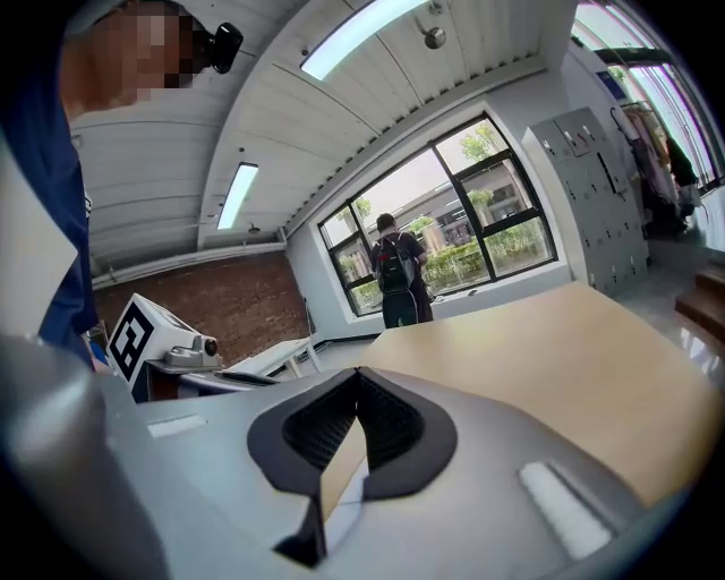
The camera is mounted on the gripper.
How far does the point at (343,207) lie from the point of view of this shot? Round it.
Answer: 2.9 metres
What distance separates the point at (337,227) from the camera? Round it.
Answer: 3.2 metres
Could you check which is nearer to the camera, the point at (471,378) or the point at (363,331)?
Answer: The point at (471,378)
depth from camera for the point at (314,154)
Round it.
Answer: 1.9 metres
